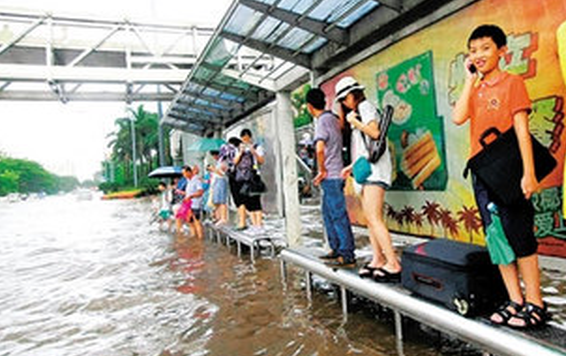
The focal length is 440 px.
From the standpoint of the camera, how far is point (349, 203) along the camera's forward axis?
7.60m

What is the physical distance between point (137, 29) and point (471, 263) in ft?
52.8

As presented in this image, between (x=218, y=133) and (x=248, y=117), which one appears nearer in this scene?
(x=248, y=117)

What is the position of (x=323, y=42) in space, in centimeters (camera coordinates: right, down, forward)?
(66, -214, 675)

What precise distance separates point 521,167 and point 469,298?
0.91m

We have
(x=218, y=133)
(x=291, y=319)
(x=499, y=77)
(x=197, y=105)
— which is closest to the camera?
(x=499, y=77)

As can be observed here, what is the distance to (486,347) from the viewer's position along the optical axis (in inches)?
98.4

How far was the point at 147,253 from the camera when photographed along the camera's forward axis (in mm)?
9468

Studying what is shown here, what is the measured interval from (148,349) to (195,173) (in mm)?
7743

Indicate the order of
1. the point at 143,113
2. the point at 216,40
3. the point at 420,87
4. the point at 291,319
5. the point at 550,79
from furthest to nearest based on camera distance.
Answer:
the point at 143,113 > the point at 216,40 > the point at 420,87 > the point at 291,319 > the point at 550,79

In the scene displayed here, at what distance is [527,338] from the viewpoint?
2.29m

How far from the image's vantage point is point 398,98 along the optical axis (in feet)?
18.5

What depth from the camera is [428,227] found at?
552cm

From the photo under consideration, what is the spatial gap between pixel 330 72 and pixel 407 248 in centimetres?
421

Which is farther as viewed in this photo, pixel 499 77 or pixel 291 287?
pixel 291 287

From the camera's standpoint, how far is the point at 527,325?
2.48 metres

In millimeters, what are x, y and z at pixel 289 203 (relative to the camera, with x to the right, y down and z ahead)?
(145, 387, 7102)

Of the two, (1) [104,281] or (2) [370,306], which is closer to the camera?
(2) [370,306]

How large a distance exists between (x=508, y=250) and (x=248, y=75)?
6.50 metres

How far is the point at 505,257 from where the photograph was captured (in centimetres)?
257

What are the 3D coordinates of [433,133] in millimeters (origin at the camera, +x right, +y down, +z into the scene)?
(1857, -543, 5166)

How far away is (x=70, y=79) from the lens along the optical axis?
1577 cm

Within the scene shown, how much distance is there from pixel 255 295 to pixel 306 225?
602cm
